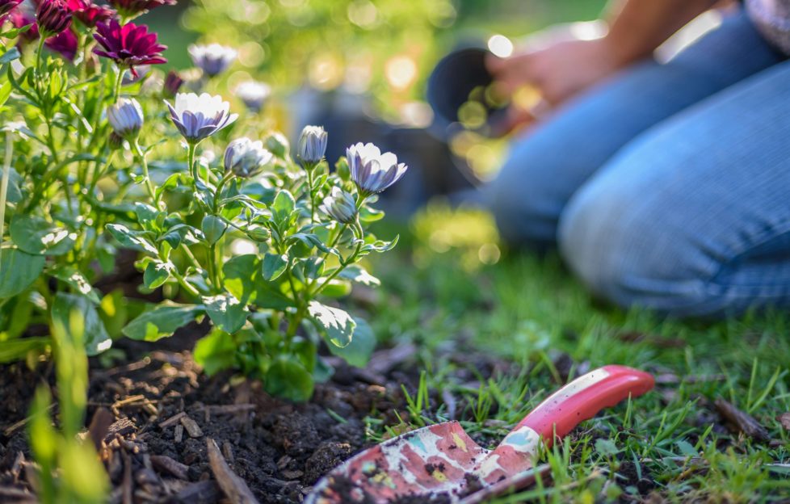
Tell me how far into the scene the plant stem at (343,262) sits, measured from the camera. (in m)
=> 0.784 m
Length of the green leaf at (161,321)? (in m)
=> 0.061 m
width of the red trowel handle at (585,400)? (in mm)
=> 29 mm
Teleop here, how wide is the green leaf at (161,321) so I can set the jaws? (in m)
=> 0.024 m
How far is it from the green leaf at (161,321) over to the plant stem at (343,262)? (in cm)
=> 14.5 cm
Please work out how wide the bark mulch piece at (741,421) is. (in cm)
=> 1.7 cm
